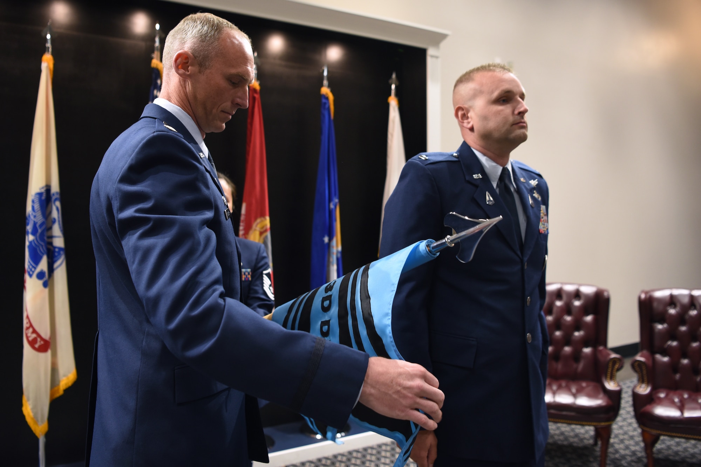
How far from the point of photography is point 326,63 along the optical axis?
11.5 ft

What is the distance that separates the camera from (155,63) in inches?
109

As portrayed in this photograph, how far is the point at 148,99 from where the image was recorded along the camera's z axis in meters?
2.93

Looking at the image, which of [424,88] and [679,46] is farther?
[679,46]

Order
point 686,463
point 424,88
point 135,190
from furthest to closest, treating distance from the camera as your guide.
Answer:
point 424,88 → point 686,463 → point 135,190

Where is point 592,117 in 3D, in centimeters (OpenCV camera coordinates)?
(254, -122, 479)

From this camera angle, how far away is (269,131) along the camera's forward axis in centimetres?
332

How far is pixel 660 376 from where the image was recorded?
115 inches

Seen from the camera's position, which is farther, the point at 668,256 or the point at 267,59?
the point at 668,256

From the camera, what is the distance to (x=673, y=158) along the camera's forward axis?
5430 millimetres

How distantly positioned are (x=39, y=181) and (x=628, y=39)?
19.0 ft

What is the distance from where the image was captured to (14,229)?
2682 millimetres

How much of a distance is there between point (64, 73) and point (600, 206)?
4968 millimetres

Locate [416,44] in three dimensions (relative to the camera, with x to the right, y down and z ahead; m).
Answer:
(0.51, -1.47, 3.52)

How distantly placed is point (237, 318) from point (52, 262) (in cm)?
236

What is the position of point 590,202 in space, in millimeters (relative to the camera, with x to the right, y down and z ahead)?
(2547, -327, 4824)

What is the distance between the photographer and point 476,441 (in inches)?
53.7

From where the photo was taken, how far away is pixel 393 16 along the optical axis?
12.2 feet

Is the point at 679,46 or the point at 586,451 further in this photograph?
the point at 679,46

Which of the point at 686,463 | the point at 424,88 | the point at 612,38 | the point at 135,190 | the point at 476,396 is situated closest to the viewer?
the point at 135,190

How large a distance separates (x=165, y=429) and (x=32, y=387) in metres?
2.12

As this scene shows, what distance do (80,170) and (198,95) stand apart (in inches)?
89.8

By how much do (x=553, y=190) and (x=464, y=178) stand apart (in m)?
3.48
